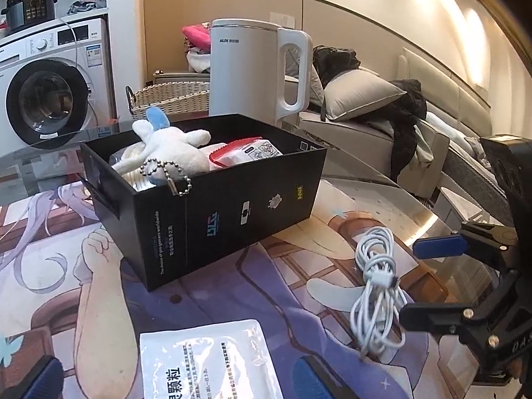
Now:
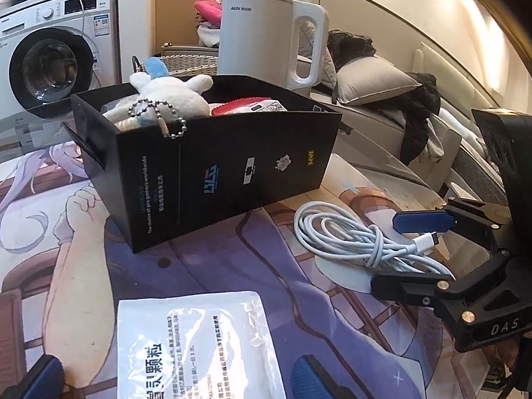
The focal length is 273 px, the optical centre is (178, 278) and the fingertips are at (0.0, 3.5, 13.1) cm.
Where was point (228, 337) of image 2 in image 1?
[234, 359]
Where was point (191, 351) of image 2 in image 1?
[205, 373]
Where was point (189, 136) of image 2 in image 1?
[193, 191]
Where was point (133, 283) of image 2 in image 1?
[150, 318]
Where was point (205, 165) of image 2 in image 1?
[207, 213]
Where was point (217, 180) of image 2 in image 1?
[218, 224]
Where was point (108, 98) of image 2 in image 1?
[115, 147]
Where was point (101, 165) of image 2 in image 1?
[115, 215]
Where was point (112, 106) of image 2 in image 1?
[120, 156]
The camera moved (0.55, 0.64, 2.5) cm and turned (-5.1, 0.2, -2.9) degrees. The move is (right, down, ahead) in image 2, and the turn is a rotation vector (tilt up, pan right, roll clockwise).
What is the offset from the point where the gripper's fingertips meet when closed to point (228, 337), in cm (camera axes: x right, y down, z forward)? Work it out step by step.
Match in image 1: (234, 359)
Lens distortion: small
With the camera's turn undone = (234, 359) rotated by (5.1, -0.2, 2.9) degrees = (228, 336)
Disparity in y = 336 - 337 = -1 px, too small to triangulate
Depth by eye ≈ 12.1 cm
Right of the camera = (x - centre x) · depth / focal length = (228 - 178) · 12.1 / 273 = 2.2 cm
Down from the camera = (y - centre y) · depth / focal length = (337 - 278) · 12.1 / 273 = 2.6 cm
From the fingertips = (right, down, depth) - fingertips = (2.2, 2.6, 12.1) - (0.0, 3.5, 13.1) = (2.2, -0.9, -1.0) cm
Between the fingers? maybe
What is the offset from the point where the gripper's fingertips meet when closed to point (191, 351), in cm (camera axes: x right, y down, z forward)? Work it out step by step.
Match in image 1: (205, 373)
Lens distortion: small
With the camera's turn undone = (205, 373) rotated by (5.1, -0.2, 2.9) degrees = (199, 348)
Disparity in x = 199 - 191 = 8 px, too small to triangulate
Depth by eye ≈ 11.7 cm
Right of the camera = (x - centre x) · depth / focal length = (191 - 178) · 11.7 / 273 = 0.6 cm
Down from the camera = (y - centre y) · depth / focal length = (351 - 278) · 11.7 / 273 = 3.1 cm
From the fingertips = (right, down, depth) - fingertips = (0.6, 3.1, 11.7) - (0.0, 3.5, 13.1) = (0.6, -0.4, -1.4) cm
Between the fingers? yes
